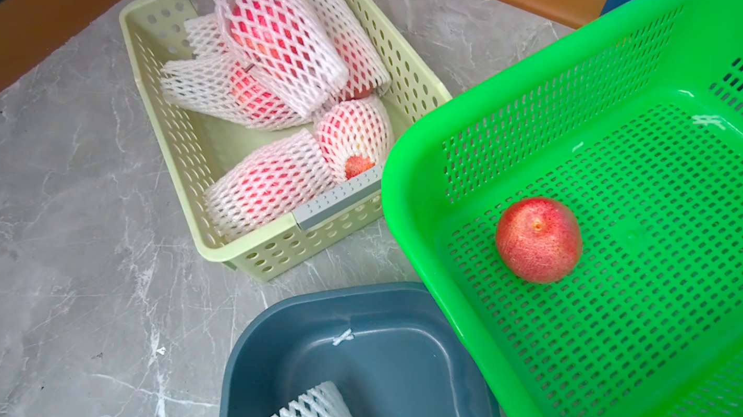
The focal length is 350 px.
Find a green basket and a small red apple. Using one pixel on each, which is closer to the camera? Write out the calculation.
Green basket: at (709, 122), depth ≈ 34.1 cm
Small red apple: at (539, 241), depth ≈ 26.1 cm
Depths: 26.1 < 34.1
Answer: small red apple
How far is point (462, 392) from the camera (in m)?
0.267
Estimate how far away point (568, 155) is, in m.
0.340
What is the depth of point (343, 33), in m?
0.330
